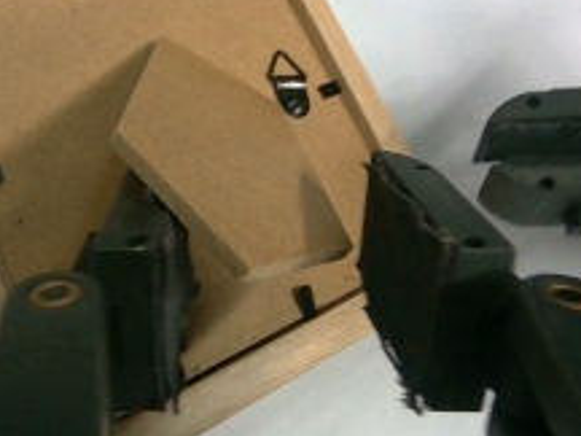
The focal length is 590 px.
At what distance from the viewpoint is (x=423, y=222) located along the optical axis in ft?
0.271

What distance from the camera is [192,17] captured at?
150mm

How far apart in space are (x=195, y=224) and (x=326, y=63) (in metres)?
0.097

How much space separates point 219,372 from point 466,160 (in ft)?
0.466

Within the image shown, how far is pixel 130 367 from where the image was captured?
0.256ft

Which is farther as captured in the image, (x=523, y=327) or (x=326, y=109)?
(x=326, y=109)

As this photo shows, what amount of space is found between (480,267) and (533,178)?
101 mm

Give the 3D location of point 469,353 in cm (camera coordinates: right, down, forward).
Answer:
(2.3, 1.8, 8.1)

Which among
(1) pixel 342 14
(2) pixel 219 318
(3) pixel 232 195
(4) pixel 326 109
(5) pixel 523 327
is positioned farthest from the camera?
(1) pixel 342 14

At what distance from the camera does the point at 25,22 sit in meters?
0.125

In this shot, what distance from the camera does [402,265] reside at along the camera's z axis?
0.290ft

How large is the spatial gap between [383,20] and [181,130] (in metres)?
0.157

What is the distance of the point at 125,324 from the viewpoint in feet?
0.251

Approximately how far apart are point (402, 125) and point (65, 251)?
141 mm

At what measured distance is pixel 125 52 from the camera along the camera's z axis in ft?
0.447

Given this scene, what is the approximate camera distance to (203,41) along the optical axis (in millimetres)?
149

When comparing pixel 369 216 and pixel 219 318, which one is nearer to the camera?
pixel 369 216

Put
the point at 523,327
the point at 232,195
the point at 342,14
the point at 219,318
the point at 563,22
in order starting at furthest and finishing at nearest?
the point at 563,22 → the point at 342,14 → the point at 219,318 → the point at 232,195 → the point at 523,327

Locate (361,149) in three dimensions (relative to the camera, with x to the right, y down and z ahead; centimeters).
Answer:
(1.9, -1.9, 16.6)

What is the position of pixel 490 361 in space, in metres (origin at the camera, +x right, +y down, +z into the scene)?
(0.026, 0.019, 0.081)

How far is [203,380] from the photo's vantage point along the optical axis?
0.397 feet

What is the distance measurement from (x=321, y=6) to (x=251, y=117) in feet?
0.207

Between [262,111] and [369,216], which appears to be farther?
[262,111]
